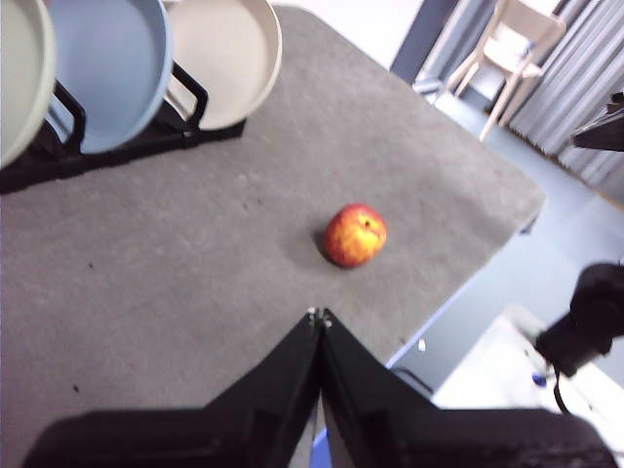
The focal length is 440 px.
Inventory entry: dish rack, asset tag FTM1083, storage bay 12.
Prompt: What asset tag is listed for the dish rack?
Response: FTM1083

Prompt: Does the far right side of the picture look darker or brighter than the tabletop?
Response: The floor and background on the right look noticeably brighter than the tabletop.

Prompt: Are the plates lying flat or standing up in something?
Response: They are standing up in a black rack.

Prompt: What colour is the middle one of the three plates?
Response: The middle plate is light blue.

Prompt: How far away from the viewer does the green plate located at (19, 74) sit, in inches?
Response: 15.9 inches.

